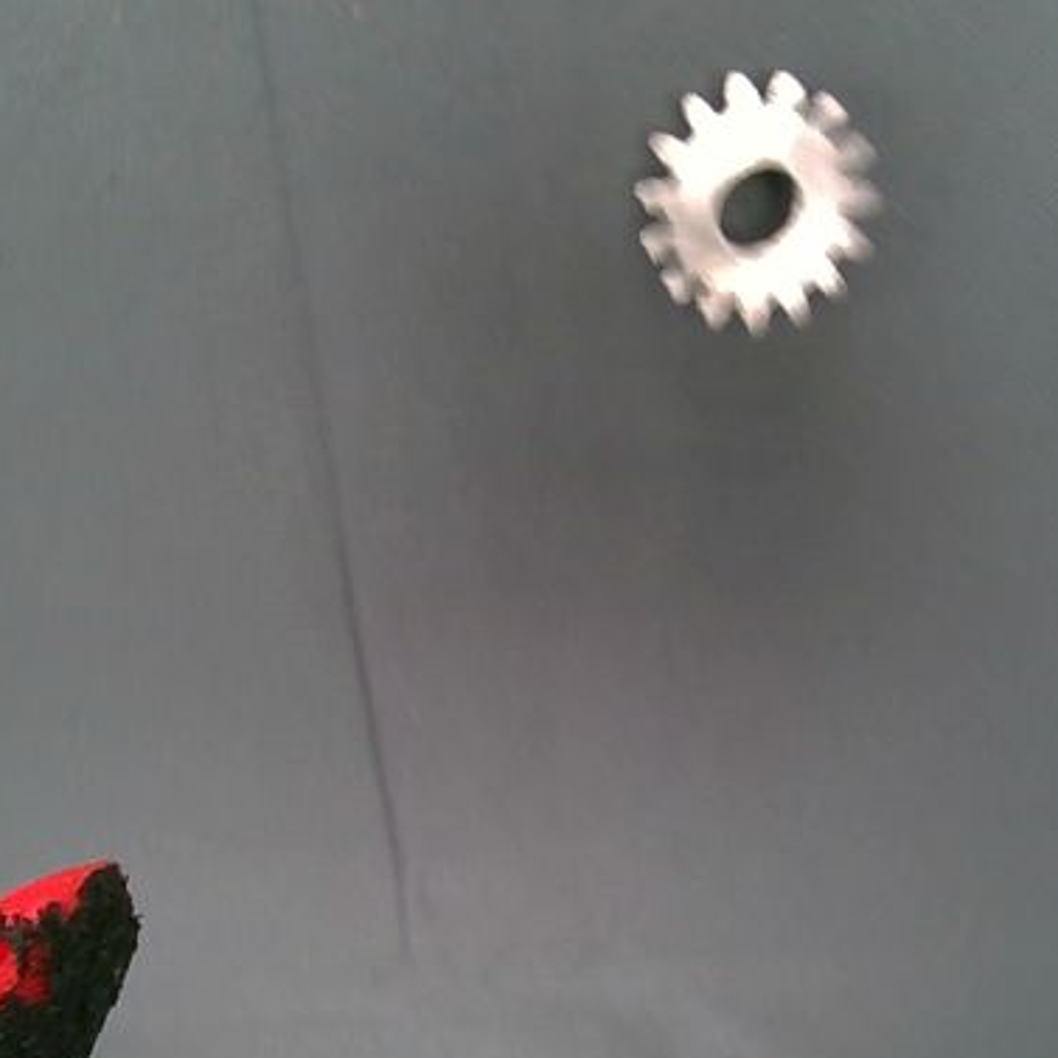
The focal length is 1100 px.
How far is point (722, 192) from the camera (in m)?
0.21
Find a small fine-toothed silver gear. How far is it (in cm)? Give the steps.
Pixel: (795, 133)
Opposite edges: (757, 94), (757, 332)
Apparent size = 332 - 94 = 238 px
Physical size ≈ 4.4 cm
Depth = focal length * physical size / apparent size = 1100 * 4.4 / 238 = 20.3 cm
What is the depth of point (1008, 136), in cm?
21.0
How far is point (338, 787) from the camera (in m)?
0.29
